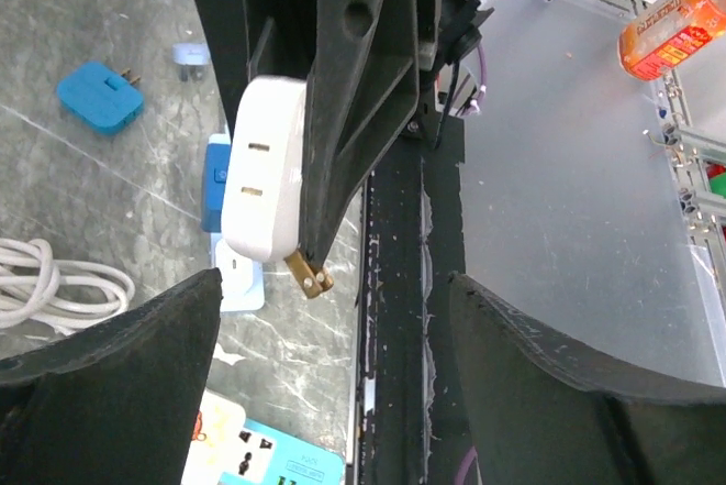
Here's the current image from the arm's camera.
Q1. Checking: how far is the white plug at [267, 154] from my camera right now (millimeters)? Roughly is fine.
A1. roughly 133 millimeters

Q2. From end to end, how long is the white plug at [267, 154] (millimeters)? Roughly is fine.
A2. roughly 54 millimeters

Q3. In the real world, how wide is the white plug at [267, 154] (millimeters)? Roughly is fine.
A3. roughly 20 millimeters

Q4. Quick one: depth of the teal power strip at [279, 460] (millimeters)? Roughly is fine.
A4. roughly 378 millimeters

